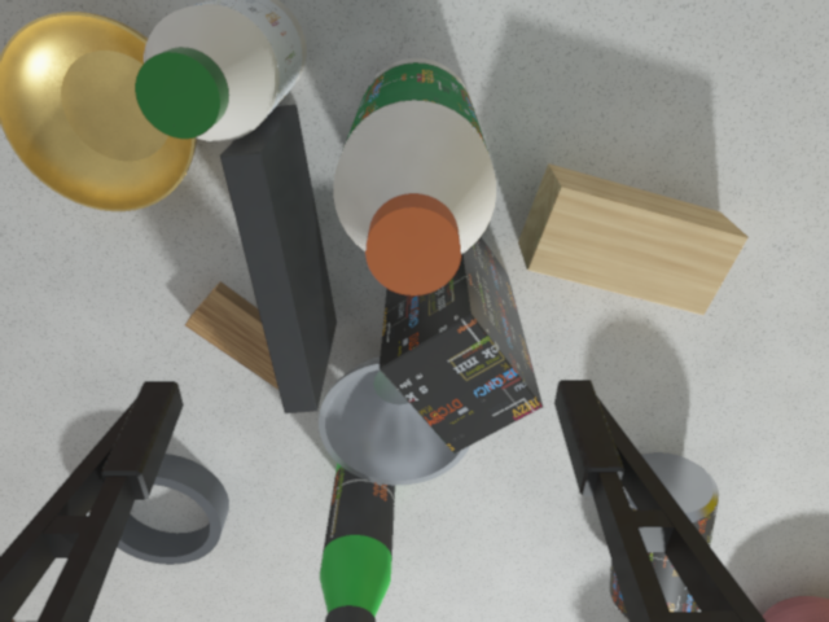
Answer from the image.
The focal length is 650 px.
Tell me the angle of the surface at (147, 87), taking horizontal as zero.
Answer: Approx. 0°.
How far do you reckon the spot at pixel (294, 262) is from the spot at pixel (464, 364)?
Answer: Approx. 10.2 centimetres.
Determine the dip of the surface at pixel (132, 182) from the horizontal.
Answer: Approx. 41°.
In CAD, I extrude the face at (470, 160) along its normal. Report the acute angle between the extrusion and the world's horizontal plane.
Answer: Approx. 27°.
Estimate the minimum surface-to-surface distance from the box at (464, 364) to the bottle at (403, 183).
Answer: Approx. 2.2 centimetres.
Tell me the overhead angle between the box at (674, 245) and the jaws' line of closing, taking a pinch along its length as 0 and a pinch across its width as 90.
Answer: Approx. 15°.
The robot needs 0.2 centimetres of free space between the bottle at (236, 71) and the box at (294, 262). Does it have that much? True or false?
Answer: True.
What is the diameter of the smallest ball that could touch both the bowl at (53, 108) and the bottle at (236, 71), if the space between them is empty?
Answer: Approx. 0.9 centimetres.
